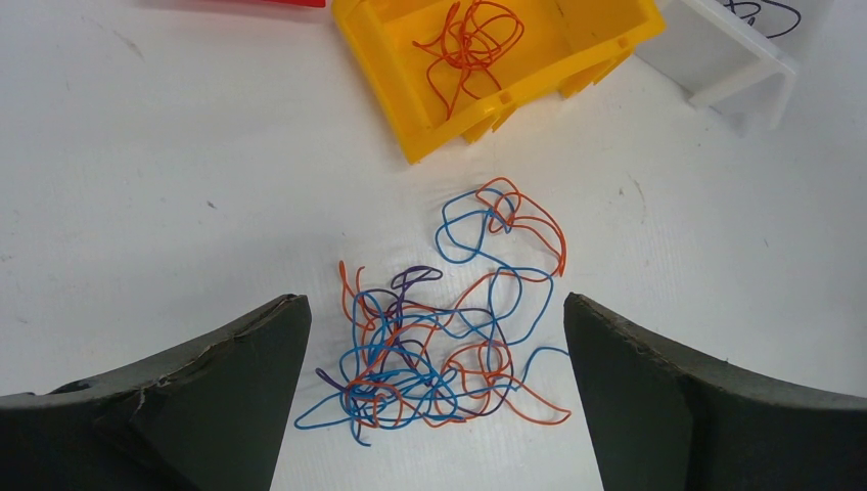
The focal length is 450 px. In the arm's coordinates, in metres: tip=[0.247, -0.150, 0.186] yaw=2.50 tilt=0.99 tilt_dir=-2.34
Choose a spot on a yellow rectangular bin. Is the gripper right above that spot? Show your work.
Yellow rectangular bin: pixel (582, 33)
Spot straight below the gripper: (393, 300)
Offset right in the image ≈ 0.135 m
Offset up in the image ≈ 0.197 m
Image right, in the arm's axes = (cos(yaw), sin(yaw)) = (cos(2.50), sin(2.50)) = (-0.801, 0.598)
Image up, in the arm's axes = (-sin(yaw), cos(yaw)) = (-0.598, -0.801)
Move = offset right × image right + offset up × image up = 0.135 × (-0.801, 0.598) + 0.197 × (-0.598, -0.801) = (-0.226, -0.077) m
Goal = tip + move = (0.247, -0.150) + (-0.226, -0.077) = (0.021, -0.227) m
Distance to move = √((-0.226)² + (-0.077)²) = 0.239 m
Lined up (within 0.02 m)? 0.239 ≥ 0.02, so no
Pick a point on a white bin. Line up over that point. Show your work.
White bin: pixel (735, 67)
Spot straight below the gripper: (393, 300)
Offset right in the image ≈ 0.243 m
Offset up in the image ≈ 0.170 m
Image right, in the arm's axes = (cos(yaw), sin(yaw)) = (cos(2.50), sin(2.50)) = (-0.801, 0.598)
Image up, in the arm's axes = (-sin(yaw), cos(yaw)) = (-0.598, -0.801)
Move = offset right × image right + offset up × image up = 0.243 × (-0.801, 0.598) + 0.170 × (-0.598, -0.801) = (-0.296, 0.009) m
Goal = tip + move = (0.247, -0.150) + (-0.296, 0.009) = (-0.049, -0.141) m
Distance to move = √((-0.296)² + 0.009²) = 0.296 m
Already lined up (within 0.02 m)? 0.296 ≥ 0.02, so no
